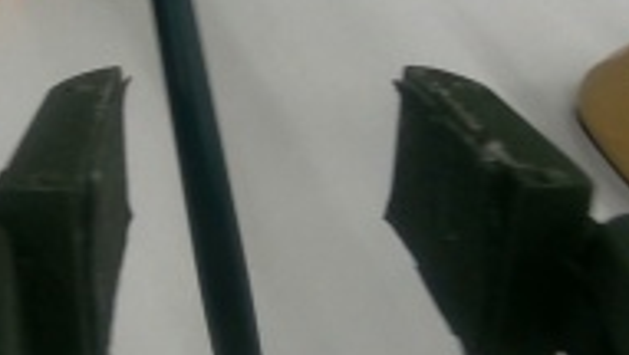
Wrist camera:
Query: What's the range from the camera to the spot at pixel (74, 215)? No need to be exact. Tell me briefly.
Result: It's roughly 7 centimetres from the lens.
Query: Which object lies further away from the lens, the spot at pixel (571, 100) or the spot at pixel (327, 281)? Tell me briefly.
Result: The spot at pixel (571, 100) is further.
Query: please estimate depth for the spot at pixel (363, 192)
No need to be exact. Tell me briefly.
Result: 23 centimetres.
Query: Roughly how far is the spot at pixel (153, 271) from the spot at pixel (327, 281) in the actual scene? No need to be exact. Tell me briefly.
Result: About 5 centimetres, straight-line.
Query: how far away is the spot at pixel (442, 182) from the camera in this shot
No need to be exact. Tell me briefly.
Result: It's roughly 9 centimetres from the lens.
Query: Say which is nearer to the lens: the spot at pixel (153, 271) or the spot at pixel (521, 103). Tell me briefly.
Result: The nearer one is the spot at pixel (153, 271).
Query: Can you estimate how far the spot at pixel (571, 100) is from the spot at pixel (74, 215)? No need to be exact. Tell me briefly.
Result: Estimated: 26 centimetres.
